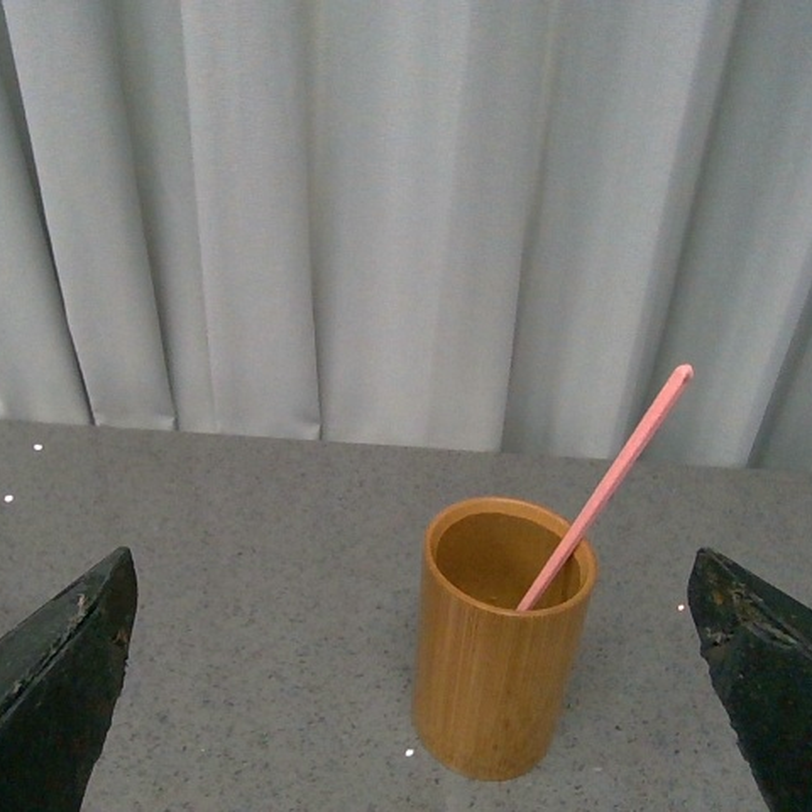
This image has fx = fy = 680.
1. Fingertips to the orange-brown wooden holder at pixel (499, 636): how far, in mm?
225 mm.
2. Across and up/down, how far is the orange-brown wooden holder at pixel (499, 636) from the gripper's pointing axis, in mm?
62 mm right / 169 mm down.
